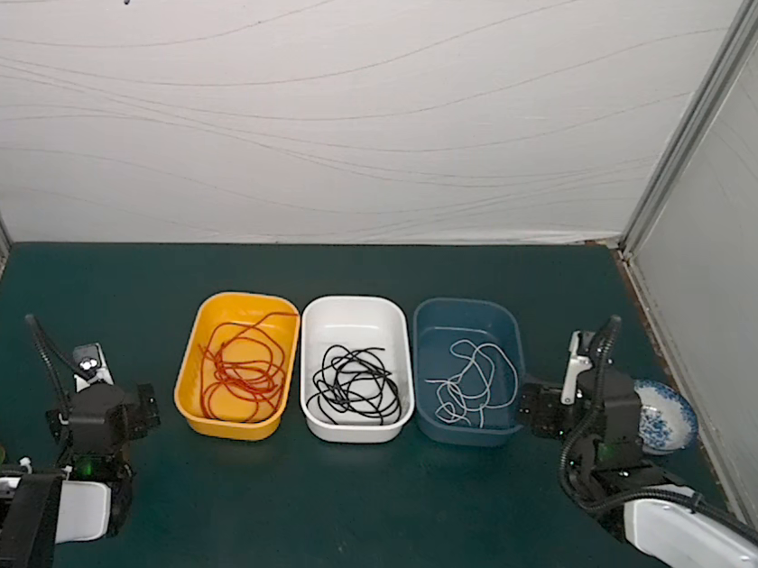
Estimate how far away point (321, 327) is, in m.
1.08
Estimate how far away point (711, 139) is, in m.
1.05
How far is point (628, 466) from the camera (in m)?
0.70
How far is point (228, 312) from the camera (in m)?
1.07
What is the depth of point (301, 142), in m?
1.11
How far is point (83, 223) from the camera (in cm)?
122.4
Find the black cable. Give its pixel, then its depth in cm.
(350, 380), 102.4 cm
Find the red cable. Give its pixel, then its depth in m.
(245, 371), 1.056 m
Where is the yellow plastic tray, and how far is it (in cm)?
(235, 364), 105.7 cm
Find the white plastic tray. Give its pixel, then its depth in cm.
(357, 351), 106.7 cm
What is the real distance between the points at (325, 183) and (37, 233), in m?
0.55
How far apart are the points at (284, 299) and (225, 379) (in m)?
0.16
